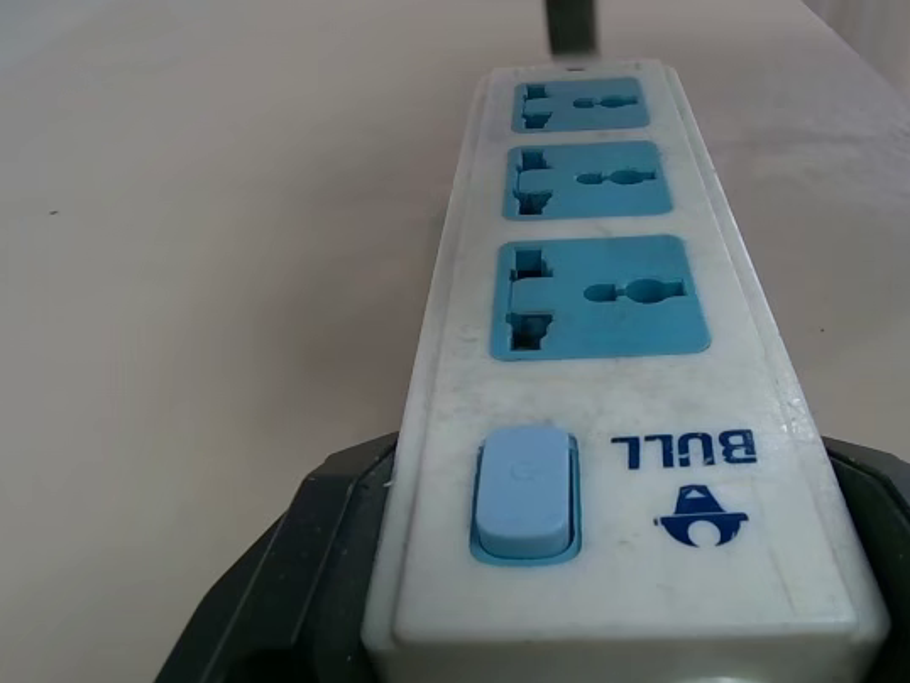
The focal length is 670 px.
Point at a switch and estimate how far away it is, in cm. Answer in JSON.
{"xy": [523, 492], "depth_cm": 7.6}
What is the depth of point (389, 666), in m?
0.071
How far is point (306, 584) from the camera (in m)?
0.064
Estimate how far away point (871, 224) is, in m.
0.187
